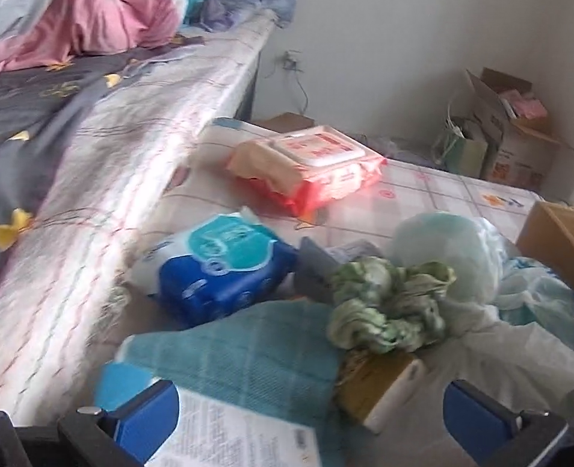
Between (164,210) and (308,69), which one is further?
(308,69)

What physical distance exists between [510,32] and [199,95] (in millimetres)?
1759

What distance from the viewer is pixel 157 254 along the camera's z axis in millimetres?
348

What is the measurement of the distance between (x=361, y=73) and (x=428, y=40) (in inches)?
13.92

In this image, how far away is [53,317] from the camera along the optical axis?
0.26 m

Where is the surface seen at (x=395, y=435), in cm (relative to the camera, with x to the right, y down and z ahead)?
(6.8, 12.6, 25.6)

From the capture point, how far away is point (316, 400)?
28.0 centimetres

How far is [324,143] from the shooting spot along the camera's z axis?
0.58 metres

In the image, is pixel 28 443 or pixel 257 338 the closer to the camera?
pixel 28 443

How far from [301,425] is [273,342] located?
0.06 metres

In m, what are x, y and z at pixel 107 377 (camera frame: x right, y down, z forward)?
(-0.099, 0.076, 0.222)

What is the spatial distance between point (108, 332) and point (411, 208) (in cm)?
42.3

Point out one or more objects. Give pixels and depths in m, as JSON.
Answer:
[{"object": "bed", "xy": [6, 159], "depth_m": 0.438}]

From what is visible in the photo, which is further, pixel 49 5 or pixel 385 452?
pixel 49 5

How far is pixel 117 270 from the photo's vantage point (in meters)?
0.33

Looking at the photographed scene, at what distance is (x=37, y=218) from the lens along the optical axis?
0.36 meters

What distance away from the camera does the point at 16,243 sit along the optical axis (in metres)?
0.32

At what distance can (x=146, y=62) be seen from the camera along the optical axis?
868 mm
